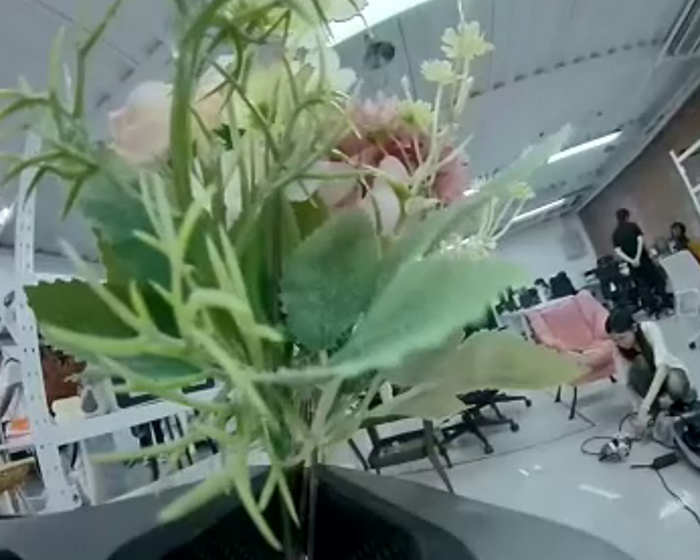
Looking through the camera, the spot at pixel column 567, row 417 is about 1.99 m away.
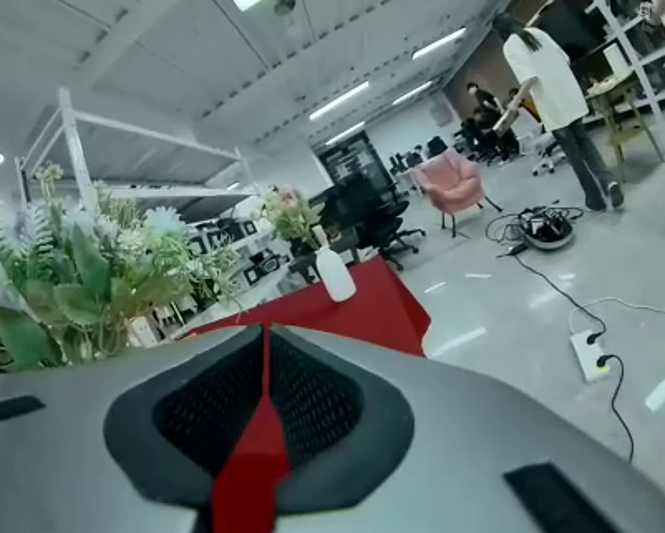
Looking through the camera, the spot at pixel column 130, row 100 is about 1.55 m away.
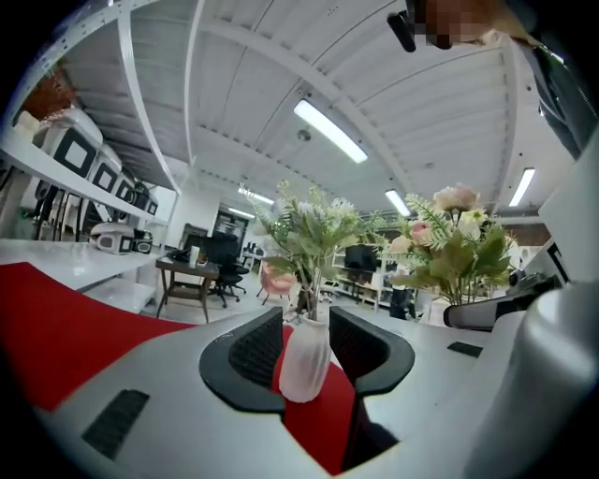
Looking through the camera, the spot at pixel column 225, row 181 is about 3.80 m away.
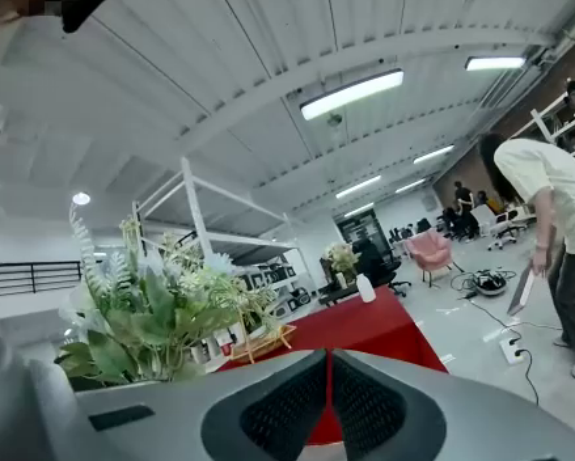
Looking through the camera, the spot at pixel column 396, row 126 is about 3.16 m away.
